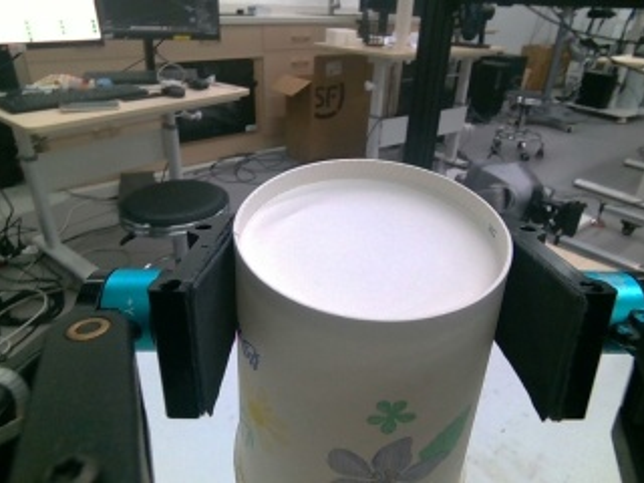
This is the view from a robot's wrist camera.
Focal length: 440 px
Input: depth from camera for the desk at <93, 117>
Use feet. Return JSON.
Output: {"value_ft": 4.0}
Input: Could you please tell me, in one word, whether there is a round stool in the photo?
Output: Yes
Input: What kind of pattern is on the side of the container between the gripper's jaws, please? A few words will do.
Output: Colourful flowers and leaves
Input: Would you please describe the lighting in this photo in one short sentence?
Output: The room is evenly lit, with soft indoor light.
